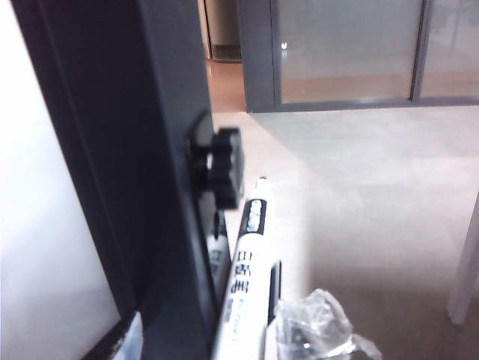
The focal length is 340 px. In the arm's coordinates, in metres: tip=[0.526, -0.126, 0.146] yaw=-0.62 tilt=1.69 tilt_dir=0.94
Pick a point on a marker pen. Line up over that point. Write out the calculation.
Marker pen: at (243, 277)
Where the gripper would land: (211, 311)
Offset right in the image ≈ 0.008 m
Offset up in the image ≈ 0.019 m
Image right, in the arm's axes = (cos(yaw), sin(yaw)) = (cos(-0.62), sin(-0.62)) = (0.814, -0.581)
Image up, in the arm's axes = (-sin(yaw), cos(yaw)) = (0.581, 0.814)
Move = offset right * image right + offset up * image up = 0.008 * (0.814, -0.581) + 0.019 * (0.581, 0.814) = (0.018, 0.011) m
Target = tip + move = (0.526, -0.126) + (0.018, 0.011) = (0.544, -0.115) m
Distance to move = sqrt(0.018^2 + 0.011^2) = 0.021 m
Lined up before the move (within 0.02 m)? 0.021 >= 0.02, so no
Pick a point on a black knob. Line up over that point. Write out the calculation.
Black knob: at (224, 168)
Where the gripper would land: (211, 311)
Offset right in the image ≈ 0.007 m
Offset up in the image ≈ 0.007 m
Image right, in the arm's axes = (cos(yaw), sin(yaw)) = (cos(-0.62), sin(-0.62)) = (0.814, -0.581)
Image up, in the arm's axes = (-sin(yaw), cos(yaw)) = (0.581, 0.814)
Move = offset right * image right + offset up * image up = 0.007 * (0.814, -0.581) + 0.007 * (0.581, 0.814) = (0.010, 0.002) m
Target = tip + move = (0.526, -0.126) + (0.010, 0.002) = (0.536, -0.124) m
Distance to move = sqrt(0.010^2 + 0.002^2) = 0.010 m
Lined up before the move (within 0.02 m)? 0.010 < 0.02, so yes
